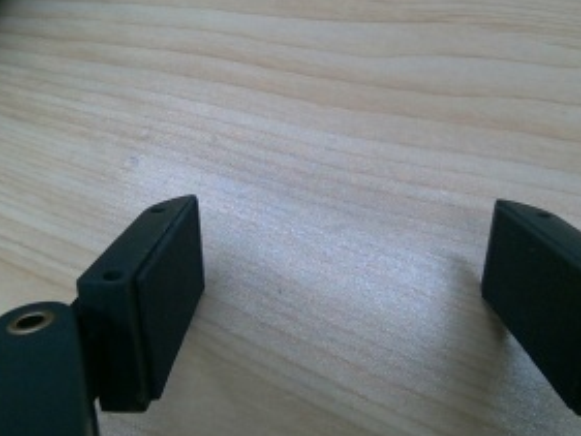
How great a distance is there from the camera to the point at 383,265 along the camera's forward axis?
0.110 m

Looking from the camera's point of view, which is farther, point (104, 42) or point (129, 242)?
point (104, 42)

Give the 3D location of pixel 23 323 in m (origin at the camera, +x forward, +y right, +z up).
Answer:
(0.063, -0.037, -0.015)

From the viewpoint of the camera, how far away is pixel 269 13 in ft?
0.497

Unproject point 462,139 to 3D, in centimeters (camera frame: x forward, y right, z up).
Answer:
(12.6, 4.9, 2.3)

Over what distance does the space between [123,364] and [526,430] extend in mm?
81

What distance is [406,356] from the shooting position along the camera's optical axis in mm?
100

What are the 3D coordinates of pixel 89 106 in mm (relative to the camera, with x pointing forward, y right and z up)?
(134, -59, 33)

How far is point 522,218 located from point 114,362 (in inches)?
2.85

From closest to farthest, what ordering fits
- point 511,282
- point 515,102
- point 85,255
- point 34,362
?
point 34,362
point 511,282
point 85,255
point 515,102

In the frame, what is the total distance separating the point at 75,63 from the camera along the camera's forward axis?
142mm

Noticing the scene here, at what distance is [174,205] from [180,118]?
52 mm

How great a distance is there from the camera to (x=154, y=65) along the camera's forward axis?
141 mm

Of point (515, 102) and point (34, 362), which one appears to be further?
point (515, 102)

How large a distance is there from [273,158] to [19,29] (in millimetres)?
100

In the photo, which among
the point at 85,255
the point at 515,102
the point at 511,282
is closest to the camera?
the point at 511,282

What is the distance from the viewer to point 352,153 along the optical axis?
0.409 ft

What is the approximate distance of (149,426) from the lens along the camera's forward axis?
9.5cm

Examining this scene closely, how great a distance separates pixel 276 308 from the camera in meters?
0.105

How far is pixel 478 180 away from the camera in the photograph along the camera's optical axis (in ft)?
0.395

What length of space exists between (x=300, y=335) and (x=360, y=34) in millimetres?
100

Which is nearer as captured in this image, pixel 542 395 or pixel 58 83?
pixel 542 395

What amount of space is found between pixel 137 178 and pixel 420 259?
0.253ft
